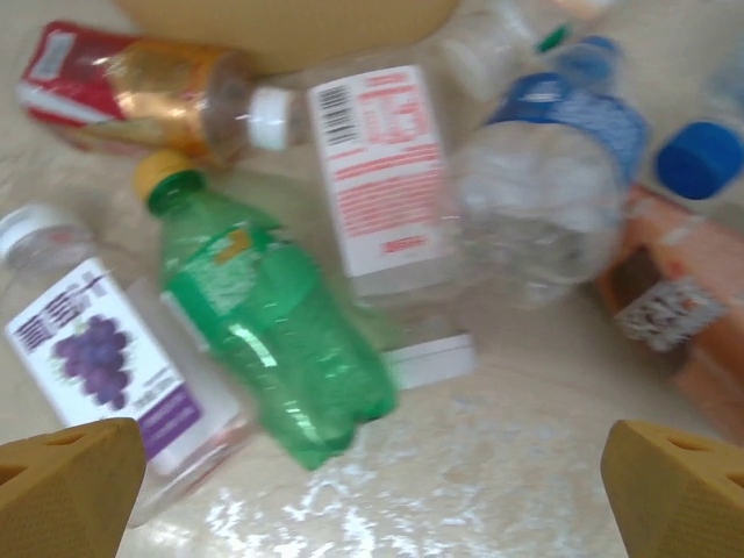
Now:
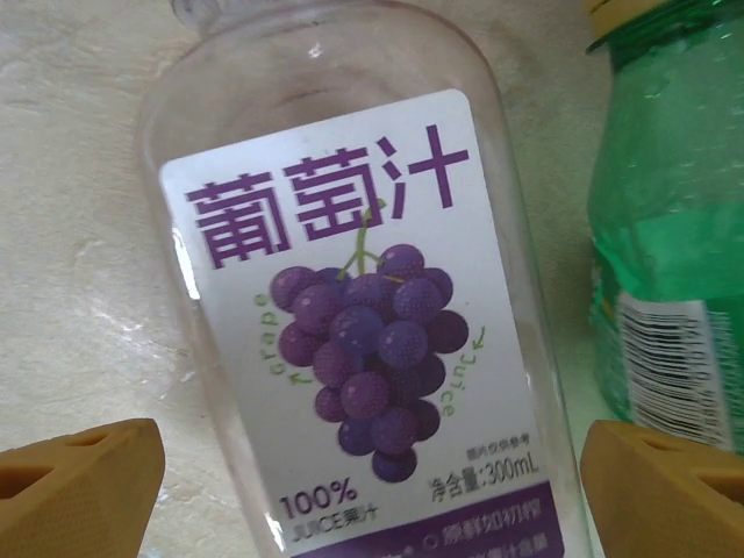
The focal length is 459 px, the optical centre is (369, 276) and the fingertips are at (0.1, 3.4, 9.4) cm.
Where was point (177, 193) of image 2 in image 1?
[10, 334]
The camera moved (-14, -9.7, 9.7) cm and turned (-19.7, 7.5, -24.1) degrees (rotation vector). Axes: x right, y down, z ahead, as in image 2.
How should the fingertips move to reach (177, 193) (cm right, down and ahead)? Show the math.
Same point in image 1: (10, 334)
Lens distortion: small
Corrected for the turn = (10, 334) rotated by (19.7, -7.5, 24.1) degrees = (-87, -26)
Disparity in x = -87 − 177 = -264 px
Pixels from centre = -87 − 369 = -456 px
Depth = (focal length × move right − pixels from centre × move ahead) / disparity = (459 × (-14) − (-456) × 9.7) / (-264) = (-6426 − (-4423.2)) / (-264) = -2002.8 / (-264) = 7.6 cm
Right of the camera = (x − centre x) × depth / focal length = (177 − 369) × 7.6 / 459 = -3.2 cm
Down from the camera = (y − centre y) × depth / focal length = (193 − 276) × 7.6 / 459 = -1.4 cm
From the fingertips = (right, down, depth) − fingertips = (-3.2, -1.4, 7.6) − (0.1, 3.4, 9.4) = (-3.3, -4.8, -1.8) cm
Would closing now pinch that exact spot? no
